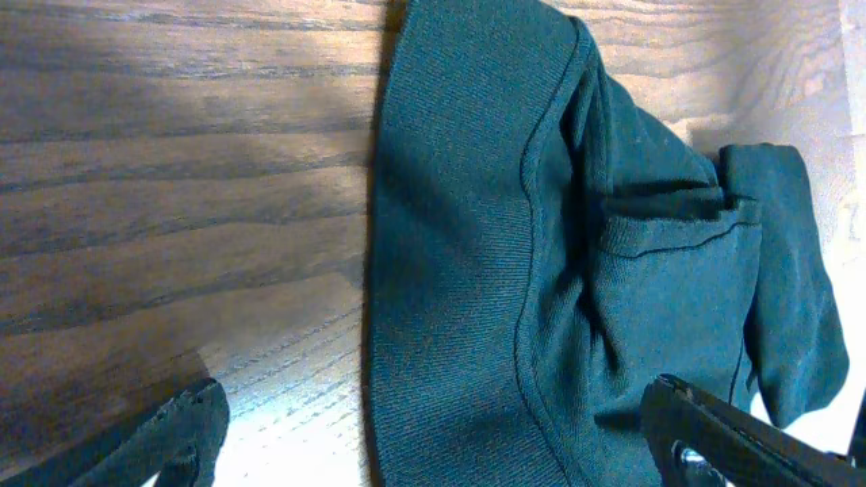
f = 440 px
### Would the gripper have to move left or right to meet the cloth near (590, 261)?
right

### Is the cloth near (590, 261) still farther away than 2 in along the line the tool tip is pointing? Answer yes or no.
yes

